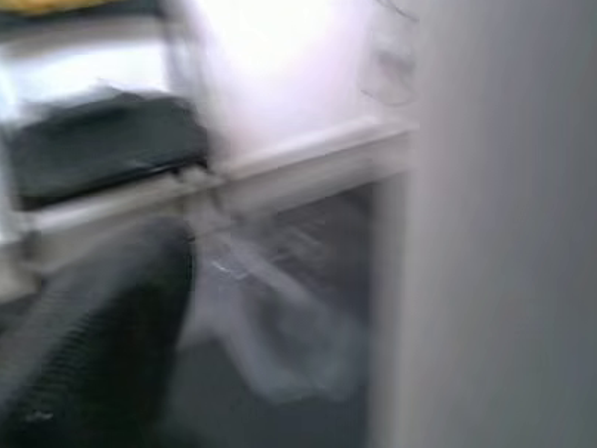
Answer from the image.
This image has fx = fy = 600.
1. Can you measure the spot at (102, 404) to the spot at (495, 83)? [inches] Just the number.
2.3
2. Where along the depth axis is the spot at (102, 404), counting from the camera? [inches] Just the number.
2.8
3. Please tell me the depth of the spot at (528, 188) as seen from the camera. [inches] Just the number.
2.7
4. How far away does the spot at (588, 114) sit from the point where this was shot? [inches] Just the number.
2.4
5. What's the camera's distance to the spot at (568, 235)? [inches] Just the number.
2.7
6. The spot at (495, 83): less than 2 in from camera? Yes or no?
no
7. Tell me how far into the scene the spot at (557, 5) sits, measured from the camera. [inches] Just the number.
2.3
